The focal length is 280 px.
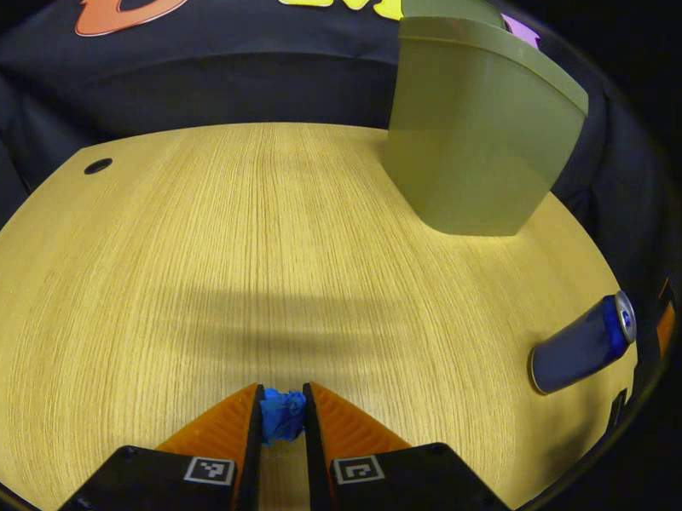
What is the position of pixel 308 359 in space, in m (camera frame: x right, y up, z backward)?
(-0.024, -0.095, -0.203)

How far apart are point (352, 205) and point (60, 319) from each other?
1.231 feet

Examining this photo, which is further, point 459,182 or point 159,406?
point 459,182

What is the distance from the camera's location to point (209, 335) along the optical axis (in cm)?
20.1

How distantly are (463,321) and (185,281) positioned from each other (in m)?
0.29

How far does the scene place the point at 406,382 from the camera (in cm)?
20.5

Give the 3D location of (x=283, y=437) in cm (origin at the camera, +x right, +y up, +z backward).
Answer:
(-2.4, -10.4, -10.7)

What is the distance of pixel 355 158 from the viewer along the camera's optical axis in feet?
1.37

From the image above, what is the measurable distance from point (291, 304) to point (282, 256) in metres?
0.06

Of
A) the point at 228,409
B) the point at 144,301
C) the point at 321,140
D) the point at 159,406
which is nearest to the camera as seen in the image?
the point at 228,409

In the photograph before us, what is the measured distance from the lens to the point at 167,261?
0.24 metres

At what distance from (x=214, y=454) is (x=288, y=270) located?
208mm

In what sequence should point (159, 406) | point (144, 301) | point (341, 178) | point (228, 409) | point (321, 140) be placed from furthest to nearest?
1. point (321, 140)
2. point (341, 178)
3. point (144, 301)
4. point (159, 406)
5. point (228, 409)

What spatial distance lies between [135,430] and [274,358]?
0.462 feet

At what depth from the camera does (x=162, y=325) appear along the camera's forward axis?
7.71 inches

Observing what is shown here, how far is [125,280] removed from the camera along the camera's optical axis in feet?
0.71

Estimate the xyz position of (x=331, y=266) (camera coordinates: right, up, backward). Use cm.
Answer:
(-1.0, -1.2, -27.3)

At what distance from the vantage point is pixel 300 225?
11.75 inches

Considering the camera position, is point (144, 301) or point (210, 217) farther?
point (210, 217)

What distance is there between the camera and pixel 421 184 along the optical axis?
31.3cm

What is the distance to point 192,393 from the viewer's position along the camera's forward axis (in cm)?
16.2

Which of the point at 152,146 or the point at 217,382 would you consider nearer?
the point at 217,382

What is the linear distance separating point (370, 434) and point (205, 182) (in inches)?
15.05
